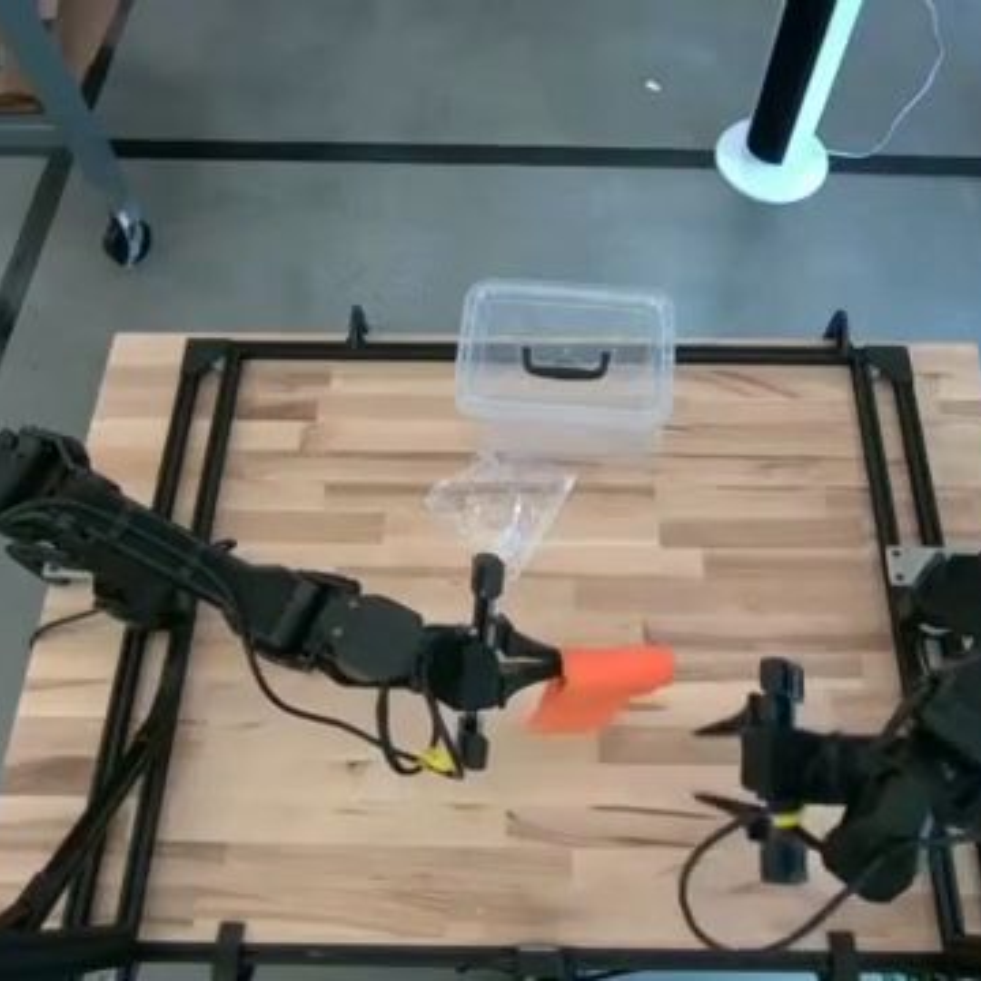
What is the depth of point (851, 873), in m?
0.615
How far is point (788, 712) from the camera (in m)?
0.749
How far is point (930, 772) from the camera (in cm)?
62.5
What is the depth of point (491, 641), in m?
0.747
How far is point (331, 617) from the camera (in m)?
0.643
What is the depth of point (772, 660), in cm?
74.7
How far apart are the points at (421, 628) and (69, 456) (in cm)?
31.0
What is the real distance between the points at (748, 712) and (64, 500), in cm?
57.8
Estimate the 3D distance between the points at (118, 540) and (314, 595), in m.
0.154
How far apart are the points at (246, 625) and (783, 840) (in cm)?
46.4
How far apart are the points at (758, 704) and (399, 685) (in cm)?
30.9
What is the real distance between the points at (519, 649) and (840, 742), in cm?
27.1
